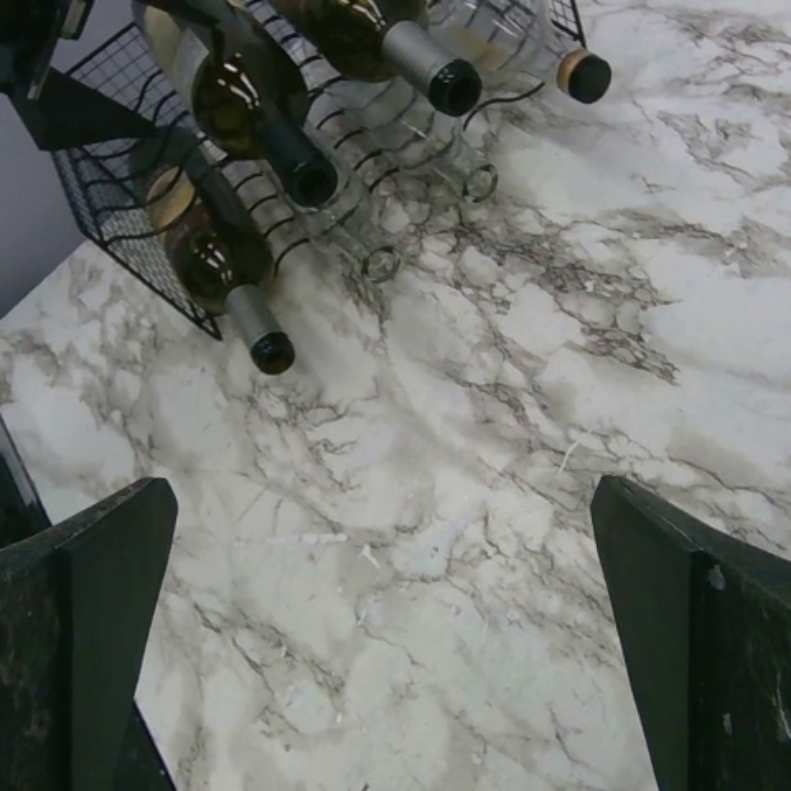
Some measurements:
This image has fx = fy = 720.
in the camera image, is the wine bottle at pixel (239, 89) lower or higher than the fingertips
higher
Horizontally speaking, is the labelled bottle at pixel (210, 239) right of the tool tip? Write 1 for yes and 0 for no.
0
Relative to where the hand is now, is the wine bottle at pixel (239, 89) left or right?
left
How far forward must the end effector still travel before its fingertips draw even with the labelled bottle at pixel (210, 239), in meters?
0.343
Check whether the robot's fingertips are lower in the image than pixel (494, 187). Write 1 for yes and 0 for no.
1
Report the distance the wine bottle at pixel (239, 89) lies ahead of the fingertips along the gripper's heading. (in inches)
13.4
